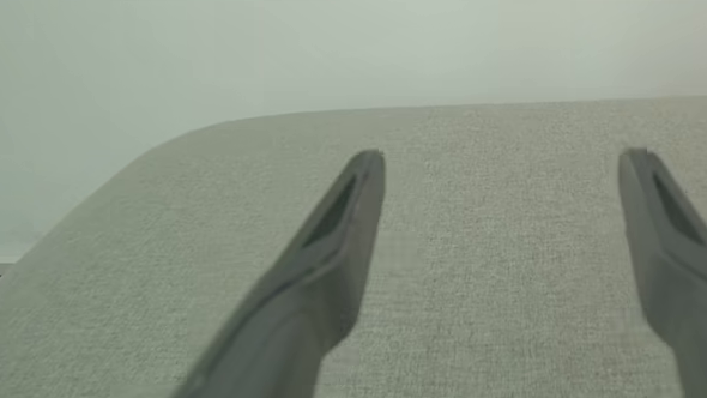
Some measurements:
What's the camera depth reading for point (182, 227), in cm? approx. 39.4 centimeters
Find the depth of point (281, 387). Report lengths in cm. approx. 7.7 centimeters
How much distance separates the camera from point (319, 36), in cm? approx. 66.1 centimeters
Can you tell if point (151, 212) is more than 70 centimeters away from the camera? no
